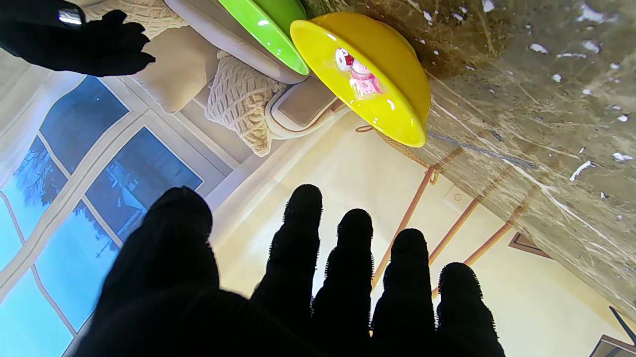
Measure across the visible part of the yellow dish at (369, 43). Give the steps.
Real span ≈ 10.5 cm
Edges: (315, 18), (427, 117)
Apparent span = sqrt((427 - 315)^2 + (117 - 18)^2) = 149 px
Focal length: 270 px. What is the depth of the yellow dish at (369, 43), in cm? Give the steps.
Depth = focal length * real span / apparent span = 270 * 10.5 / 149 = 19.0 cm
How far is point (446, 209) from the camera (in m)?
0.549
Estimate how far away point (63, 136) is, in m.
0.658
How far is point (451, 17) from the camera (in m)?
0.155
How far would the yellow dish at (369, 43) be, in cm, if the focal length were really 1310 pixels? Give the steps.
Depth = focal length * real span / apparent span = 1310 * 10.5 / 149 = 92.3 cm
